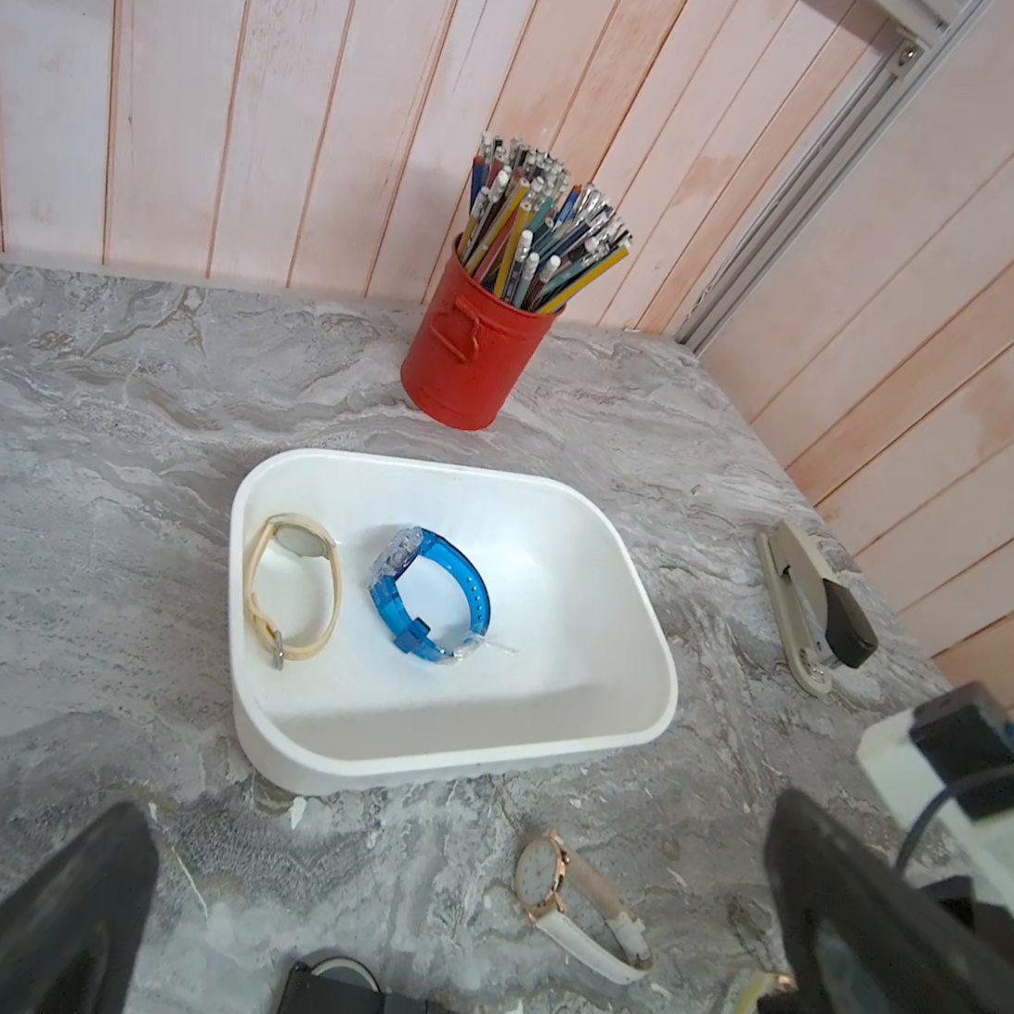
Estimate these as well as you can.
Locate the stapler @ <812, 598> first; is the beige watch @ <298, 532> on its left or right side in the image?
Left.
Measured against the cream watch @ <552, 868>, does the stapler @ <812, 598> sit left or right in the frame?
Right.
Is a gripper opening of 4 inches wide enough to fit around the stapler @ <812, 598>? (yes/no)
Yes.
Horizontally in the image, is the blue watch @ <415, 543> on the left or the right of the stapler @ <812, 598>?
Left.
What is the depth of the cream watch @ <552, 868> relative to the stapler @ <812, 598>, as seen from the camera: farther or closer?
Closer.
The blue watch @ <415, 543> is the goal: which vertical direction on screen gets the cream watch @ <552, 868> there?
Up.
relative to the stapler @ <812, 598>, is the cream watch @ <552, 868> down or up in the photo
Down.
